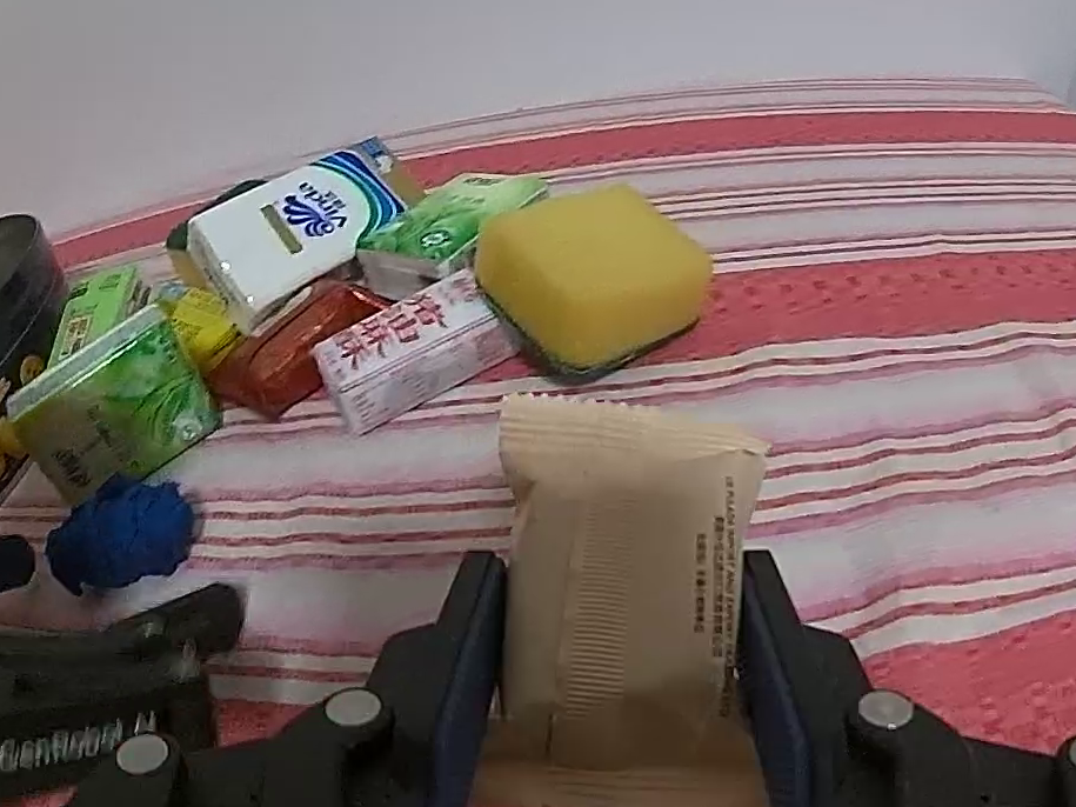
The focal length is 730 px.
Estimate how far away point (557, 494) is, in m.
0.11
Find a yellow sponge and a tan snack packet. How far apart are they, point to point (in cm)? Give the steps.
Yellow sponge: at (593, 274), depth ≈ 23.1 cm
Tan snack packet: at (627, 551), depth ≈ 10.5 cm
Gap across the image ≈ 5.8 cm
Depth gap = 23.1 − 10.5 = 12.6 cm
Straight-line distance = √(gap across the image² + depth gap²) = √(5.8² + 12.6²) = 13.9 cm
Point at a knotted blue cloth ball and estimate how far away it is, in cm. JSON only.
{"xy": [119, 529], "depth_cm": 19.1}
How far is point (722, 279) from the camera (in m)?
0.29
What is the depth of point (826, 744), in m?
0.07
